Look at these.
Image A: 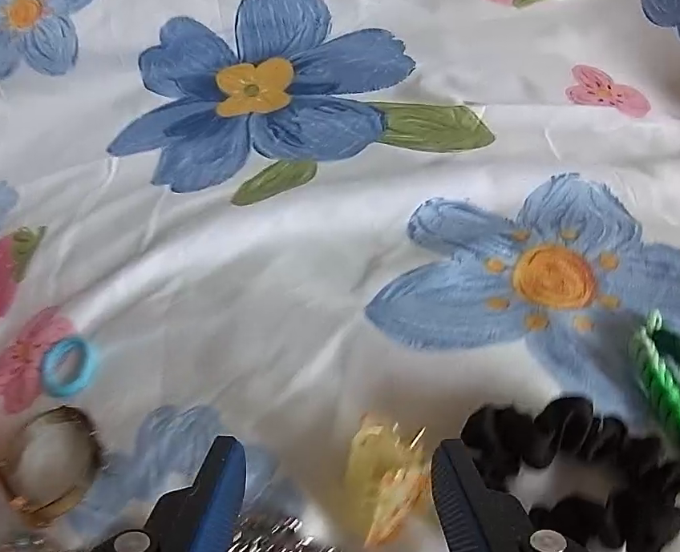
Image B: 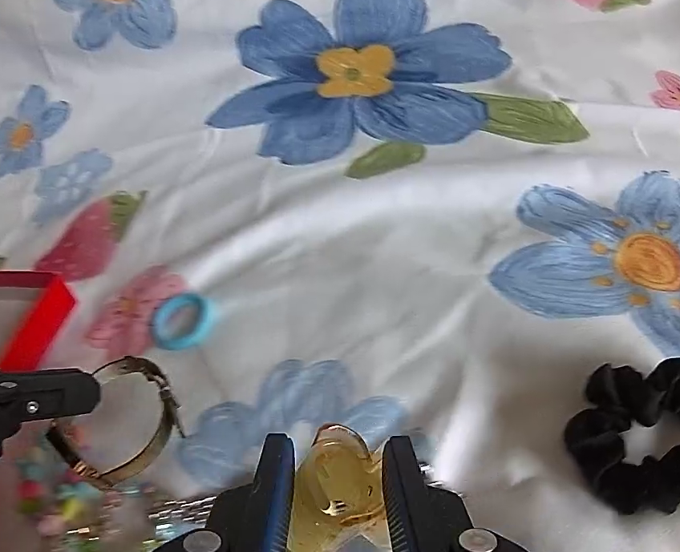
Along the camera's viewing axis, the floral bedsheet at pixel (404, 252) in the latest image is 0.265 m out.
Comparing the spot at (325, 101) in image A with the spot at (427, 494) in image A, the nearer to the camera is the spot at (427, 494) in image A.
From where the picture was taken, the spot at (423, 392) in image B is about 0.204 m away.
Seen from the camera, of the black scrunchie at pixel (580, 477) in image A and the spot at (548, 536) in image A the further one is the black scrunchie at pixel (580, 477) in image A.
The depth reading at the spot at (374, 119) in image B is 0.397 m.
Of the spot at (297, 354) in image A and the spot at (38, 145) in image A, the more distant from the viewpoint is the spot at (38, 145) in image A.
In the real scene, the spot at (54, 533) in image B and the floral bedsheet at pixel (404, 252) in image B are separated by 0.230 m, point to point.
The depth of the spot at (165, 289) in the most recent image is 0.295 m.
